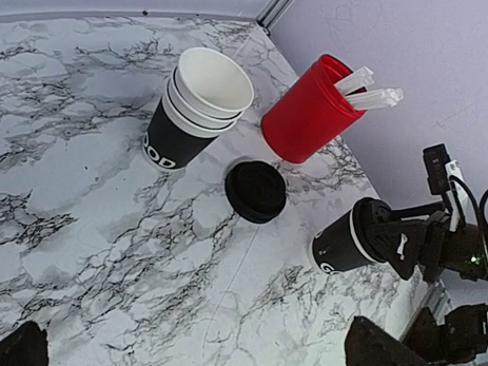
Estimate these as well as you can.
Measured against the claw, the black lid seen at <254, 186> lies right.
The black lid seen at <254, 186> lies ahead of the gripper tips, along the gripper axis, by 34.4cm.
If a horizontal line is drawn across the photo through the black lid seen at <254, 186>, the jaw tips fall below it.
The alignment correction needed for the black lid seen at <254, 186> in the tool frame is 8.0cm right and 13.9cm down.
